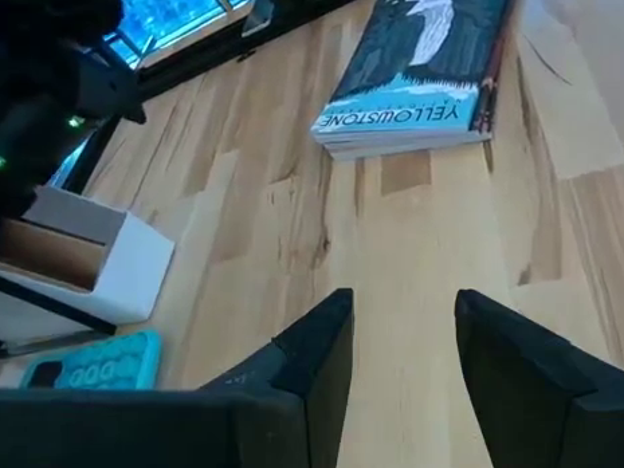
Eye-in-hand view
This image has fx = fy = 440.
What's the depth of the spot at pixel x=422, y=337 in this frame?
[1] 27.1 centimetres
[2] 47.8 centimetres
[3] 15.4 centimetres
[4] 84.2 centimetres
[1] 27.1 centimetres
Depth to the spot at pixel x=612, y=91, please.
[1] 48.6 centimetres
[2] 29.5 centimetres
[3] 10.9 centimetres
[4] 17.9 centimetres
[2] 29.5 centimetres
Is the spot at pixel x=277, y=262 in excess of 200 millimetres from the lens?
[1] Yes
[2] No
[1] Yes
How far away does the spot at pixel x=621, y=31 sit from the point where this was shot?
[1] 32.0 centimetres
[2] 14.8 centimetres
[1] 32.0 centimetres
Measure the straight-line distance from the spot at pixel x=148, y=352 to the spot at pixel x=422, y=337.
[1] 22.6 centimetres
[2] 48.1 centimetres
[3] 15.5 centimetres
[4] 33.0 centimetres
[1] 22.6 centimetres
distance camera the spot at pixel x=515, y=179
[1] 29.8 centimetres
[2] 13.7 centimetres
[1] 29.8 centimetres
